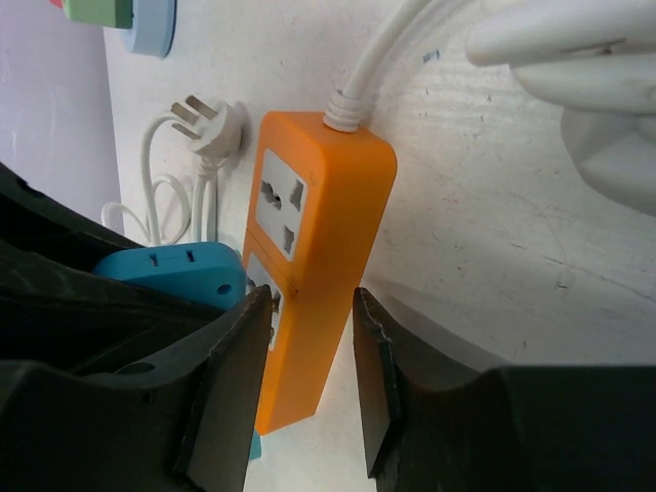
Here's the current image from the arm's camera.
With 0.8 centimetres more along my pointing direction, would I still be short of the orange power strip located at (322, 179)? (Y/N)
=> Y
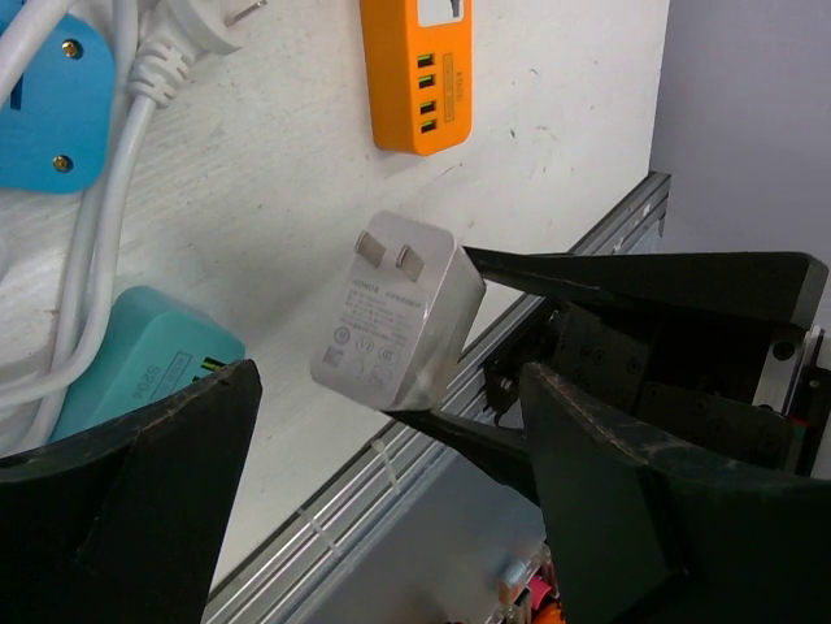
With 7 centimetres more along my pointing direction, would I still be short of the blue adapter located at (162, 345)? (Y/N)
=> N
